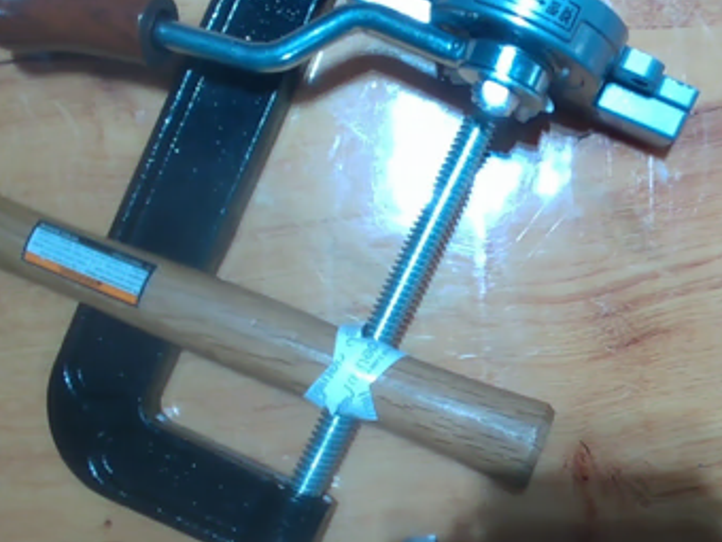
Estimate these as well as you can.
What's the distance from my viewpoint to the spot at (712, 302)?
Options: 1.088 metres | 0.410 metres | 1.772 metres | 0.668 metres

0.410 metres

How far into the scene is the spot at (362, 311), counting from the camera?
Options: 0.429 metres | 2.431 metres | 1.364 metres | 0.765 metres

0.429 metres

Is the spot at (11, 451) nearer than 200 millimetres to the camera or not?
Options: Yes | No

No

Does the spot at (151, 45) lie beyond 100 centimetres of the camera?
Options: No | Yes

No

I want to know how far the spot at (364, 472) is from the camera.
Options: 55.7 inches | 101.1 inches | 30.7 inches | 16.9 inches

16.9 inches

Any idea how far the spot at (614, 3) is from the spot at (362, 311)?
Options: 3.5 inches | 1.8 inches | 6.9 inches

6.9 inches

